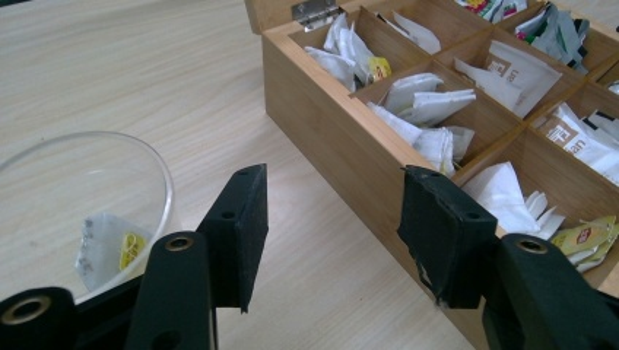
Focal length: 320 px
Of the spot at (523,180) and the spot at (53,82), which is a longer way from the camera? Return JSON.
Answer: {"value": "spot at (53,82)"}
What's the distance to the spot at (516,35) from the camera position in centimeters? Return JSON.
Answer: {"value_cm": 23.0}
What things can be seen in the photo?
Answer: A clear round bowl with a sachet in it, a divided wooden box of packets, a pale wood-grain table and a black gripper.
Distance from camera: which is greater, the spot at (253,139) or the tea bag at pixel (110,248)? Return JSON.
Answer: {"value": "spot at (253,139)"}
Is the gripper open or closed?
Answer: Open
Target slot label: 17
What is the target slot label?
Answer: 17
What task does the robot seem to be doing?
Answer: Sorting or moving tea bags
